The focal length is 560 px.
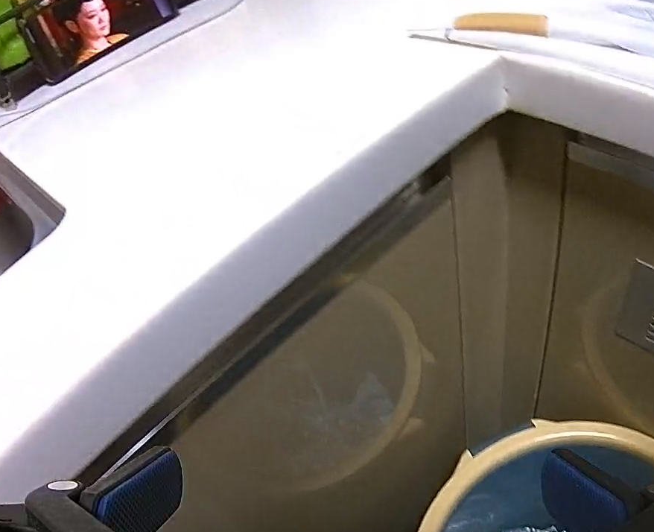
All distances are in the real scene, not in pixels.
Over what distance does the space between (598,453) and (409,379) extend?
0.728 ft

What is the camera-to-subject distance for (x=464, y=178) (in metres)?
0.350

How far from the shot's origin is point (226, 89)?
35.2 cm

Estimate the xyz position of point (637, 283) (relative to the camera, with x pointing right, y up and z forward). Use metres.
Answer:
(0.223, -0.009, 0.353)

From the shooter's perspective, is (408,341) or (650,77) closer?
(650,77)

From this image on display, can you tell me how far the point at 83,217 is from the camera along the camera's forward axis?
274mm

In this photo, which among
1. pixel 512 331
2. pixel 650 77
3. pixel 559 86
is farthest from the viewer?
pixel 512 331

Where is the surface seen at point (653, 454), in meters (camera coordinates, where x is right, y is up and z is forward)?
(0.296, -0.166, 0.416)

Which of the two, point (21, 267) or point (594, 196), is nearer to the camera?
point (21, 267)

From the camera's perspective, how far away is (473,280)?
416mm

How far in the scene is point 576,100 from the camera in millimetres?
286

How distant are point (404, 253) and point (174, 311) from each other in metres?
0.162

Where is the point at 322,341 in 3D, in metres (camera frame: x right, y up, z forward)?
(-0.002, -0.042, 0.303)

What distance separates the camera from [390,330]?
349 mm

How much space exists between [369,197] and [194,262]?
0.096 metres

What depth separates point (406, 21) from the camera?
1.240 feet

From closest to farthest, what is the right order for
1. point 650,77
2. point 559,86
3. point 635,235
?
point 650,77, point 559,86, point 635,235

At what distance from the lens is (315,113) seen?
293mm

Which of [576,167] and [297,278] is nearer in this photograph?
[297,278]

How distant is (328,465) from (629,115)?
292mm

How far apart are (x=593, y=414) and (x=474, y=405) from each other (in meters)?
0.122

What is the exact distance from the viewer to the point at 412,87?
0.964 ft

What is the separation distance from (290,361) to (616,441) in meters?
0.338
